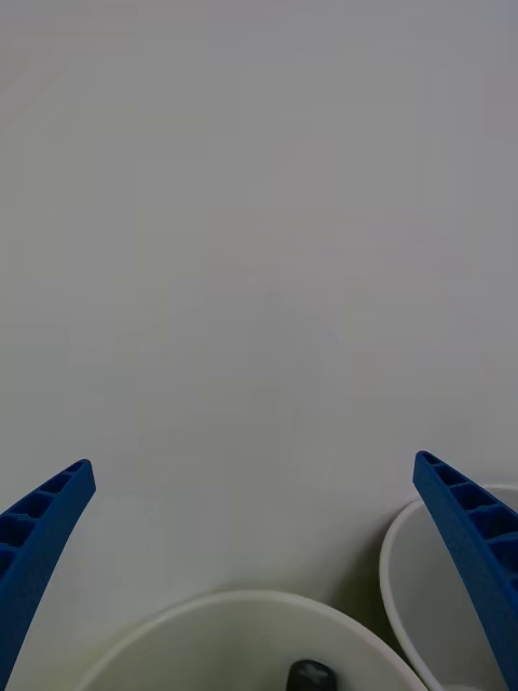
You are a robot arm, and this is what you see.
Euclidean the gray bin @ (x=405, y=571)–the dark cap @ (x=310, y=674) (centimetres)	10.1
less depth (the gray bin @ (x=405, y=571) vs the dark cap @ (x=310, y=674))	dark cap
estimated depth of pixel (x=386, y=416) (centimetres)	29.5
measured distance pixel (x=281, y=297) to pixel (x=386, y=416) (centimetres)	11.9
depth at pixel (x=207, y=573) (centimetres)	25.7
